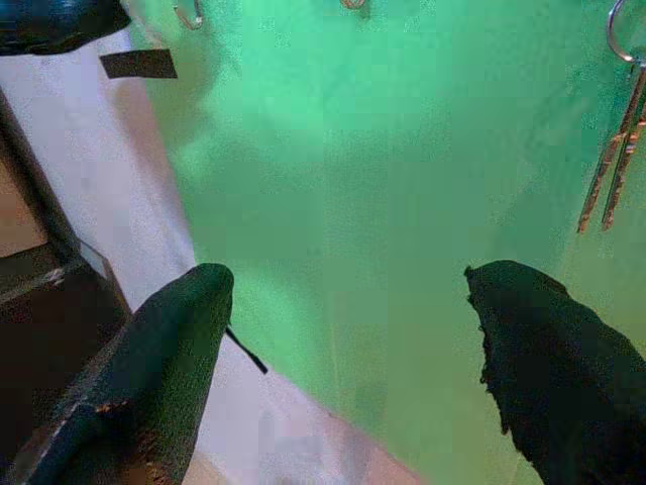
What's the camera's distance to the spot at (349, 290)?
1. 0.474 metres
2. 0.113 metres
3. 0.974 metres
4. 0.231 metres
4.
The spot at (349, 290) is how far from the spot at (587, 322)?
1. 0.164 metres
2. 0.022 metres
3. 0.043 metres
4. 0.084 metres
1.
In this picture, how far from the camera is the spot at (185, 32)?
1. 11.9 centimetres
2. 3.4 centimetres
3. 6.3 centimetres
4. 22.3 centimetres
4.
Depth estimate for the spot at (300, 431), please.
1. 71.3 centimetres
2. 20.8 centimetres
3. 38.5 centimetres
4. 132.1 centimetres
3.
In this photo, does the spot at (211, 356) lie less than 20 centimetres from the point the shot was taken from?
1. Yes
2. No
1.
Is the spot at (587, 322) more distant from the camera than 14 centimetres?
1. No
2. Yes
1.
